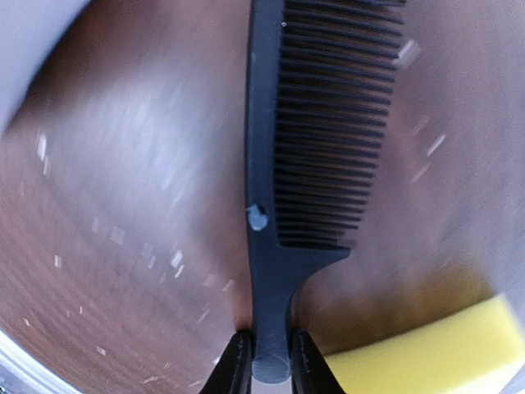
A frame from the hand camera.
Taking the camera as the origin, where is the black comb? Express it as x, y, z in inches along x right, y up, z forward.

(0.4, 0.9, 1.8)

